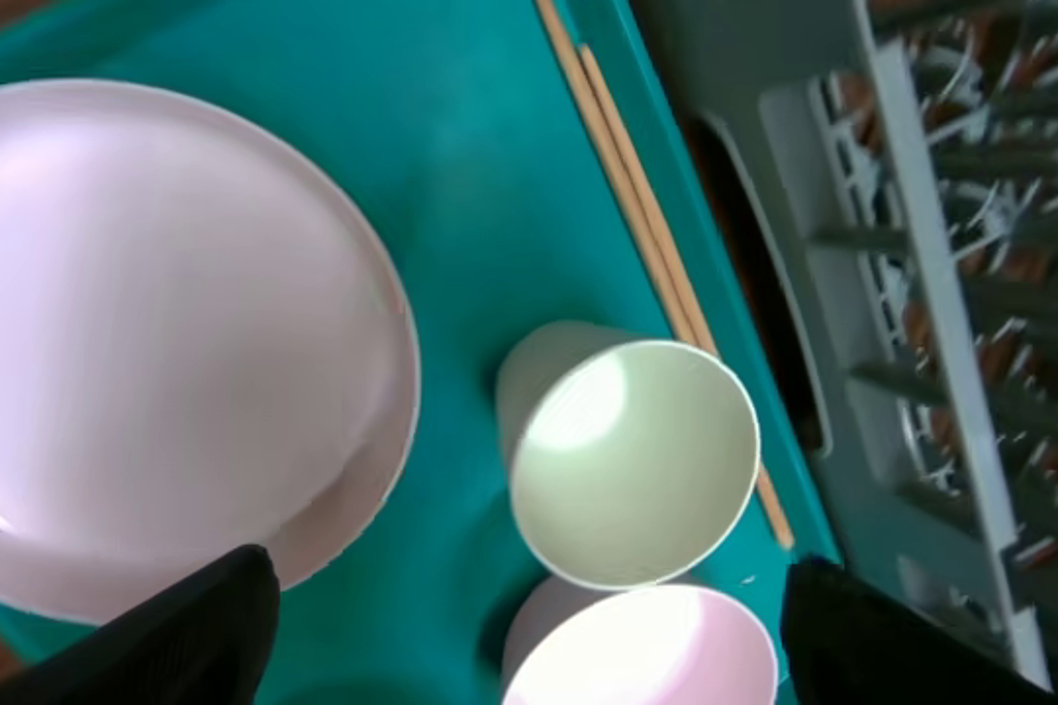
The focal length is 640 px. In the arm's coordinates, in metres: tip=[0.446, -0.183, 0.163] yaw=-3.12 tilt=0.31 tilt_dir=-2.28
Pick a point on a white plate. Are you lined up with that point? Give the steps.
White plate: at (163, 339)
Where the gripper would land: (446, 349)
Error right in the picture ≈ -0.099 m
Error up in the picture ≈ 0.008 m
Picture right, in the arm's axes = (cos(yaw), sin(yaw)) = (cos(-3.12), sin(-3.12)) = (-1.000, -0.022)
Picture up, in the arm's axes = (-sin(yaw), cos(yaw)) = (0.022, -1.000)
Move = error right × picture right + error up × picture up = -0.099 × (-1.000, -0.022) + 0.008 × (0.022, -1.000) = (0.099, -0.006) m
Target = tip + move = (0.446, -0.183) + (0.099, -0.006) = (0.545, -0.189) m
Distance to move = √(0.099² + (-0.006)²) = 0.099 m
Lined up (within 0.02 m)? 0.099 ≥ 0.02, so no
